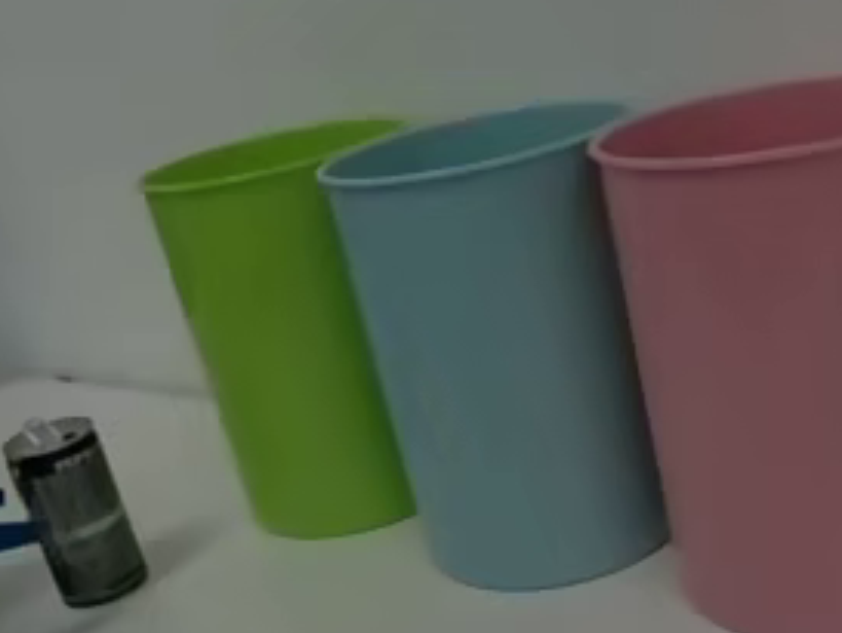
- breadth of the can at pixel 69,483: 47 millimetres.
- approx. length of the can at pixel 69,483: 109 millimetres.
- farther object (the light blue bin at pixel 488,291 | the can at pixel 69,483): The can.
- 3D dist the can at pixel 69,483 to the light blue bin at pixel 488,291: 279 millimetres.
